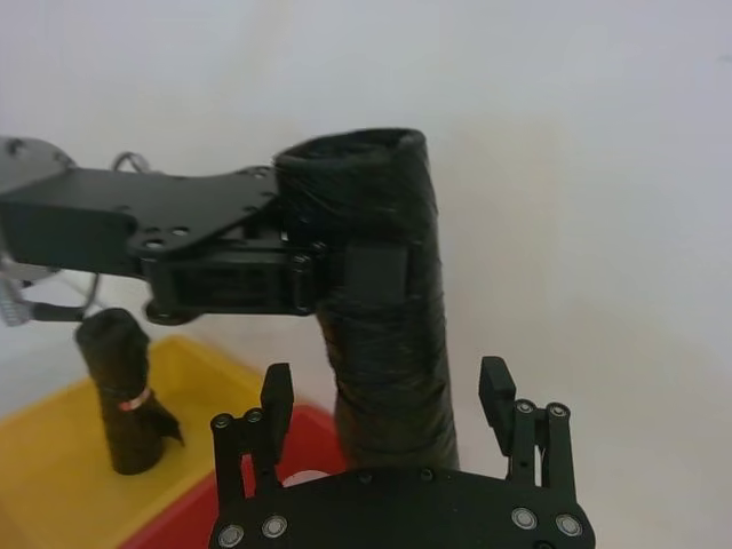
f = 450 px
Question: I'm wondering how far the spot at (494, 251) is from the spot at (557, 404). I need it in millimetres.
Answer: 137

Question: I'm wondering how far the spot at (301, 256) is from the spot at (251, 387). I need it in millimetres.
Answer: 341

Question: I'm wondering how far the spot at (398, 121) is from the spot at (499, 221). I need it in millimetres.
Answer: 89

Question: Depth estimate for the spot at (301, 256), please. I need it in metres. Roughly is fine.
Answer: 0.13

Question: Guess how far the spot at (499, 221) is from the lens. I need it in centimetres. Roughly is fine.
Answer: 27

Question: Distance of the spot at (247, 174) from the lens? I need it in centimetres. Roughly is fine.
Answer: 18

